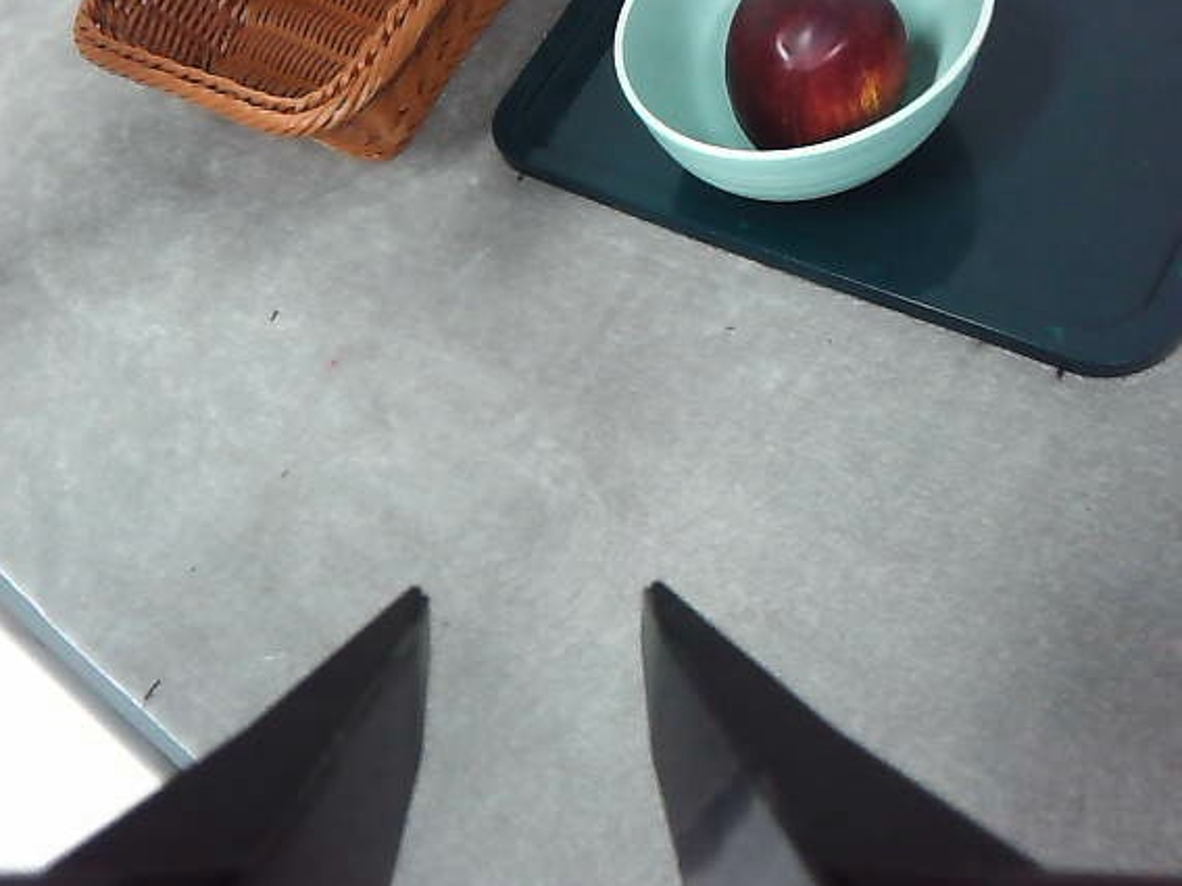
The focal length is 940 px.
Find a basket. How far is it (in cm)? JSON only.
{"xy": [290, 44], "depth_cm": 47.3}
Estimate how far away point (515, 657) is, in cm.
30.9
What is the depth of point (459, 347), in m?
0.371
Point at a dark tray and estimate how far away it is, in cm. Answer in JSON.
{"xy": [1026, 232], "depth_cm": 31.1}
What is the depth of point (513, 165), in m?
0.400
